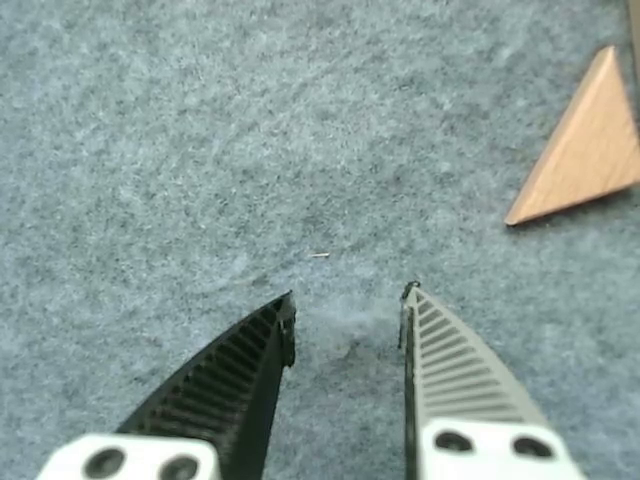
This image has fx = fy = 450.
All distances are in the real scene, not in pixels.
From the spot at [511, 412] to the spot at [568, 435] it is 68 mm.
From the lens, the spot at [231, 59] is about 129 mm away.
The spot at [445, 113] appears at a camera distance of 123 mm.
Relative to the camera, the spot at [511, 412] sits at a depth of 78 mm.
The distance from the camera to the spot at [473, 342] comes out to 96 mm.
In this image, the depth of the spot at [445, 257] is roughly 128 mm.
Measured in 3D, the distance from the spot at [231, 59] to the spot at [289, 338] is 80 mm.
